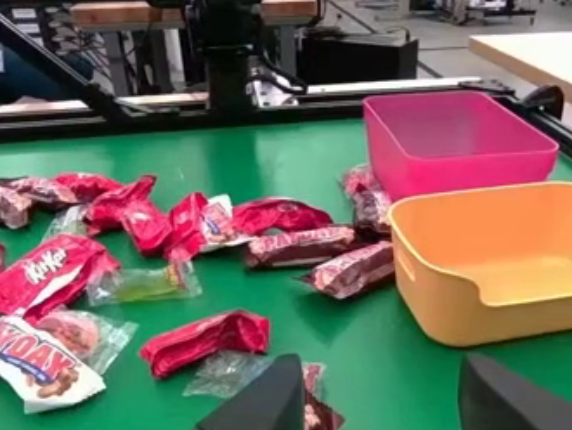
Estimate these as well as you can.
[request] Operator check: the orange tray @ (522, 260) left or right of TCP?
[reply] Right!
[request] How far forward, along the gripper's axis, is the orange tray from the tips of the jaws? I need it in centimetres.
[reply] It's 30.2 cm.
